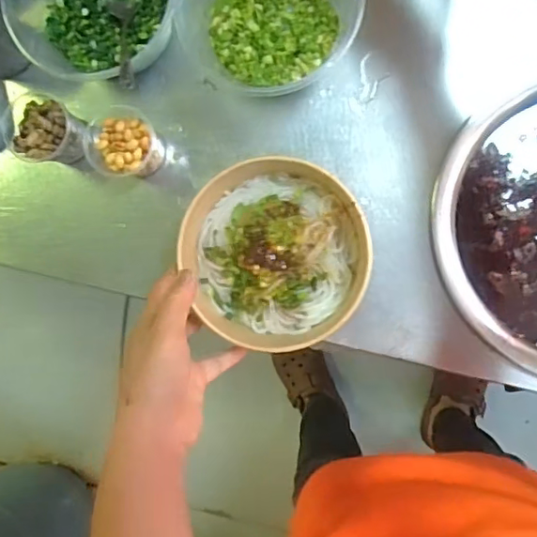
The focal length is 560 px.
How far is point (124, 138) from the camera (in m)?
0.46
